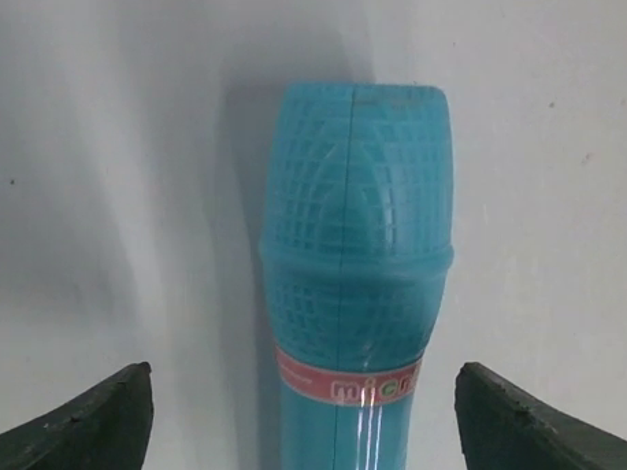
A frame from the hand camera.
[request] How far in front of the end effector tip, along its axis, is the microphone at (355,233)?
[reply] 0.6 cm.
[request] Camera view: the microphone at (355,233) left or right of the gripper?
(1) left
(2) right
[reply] 2
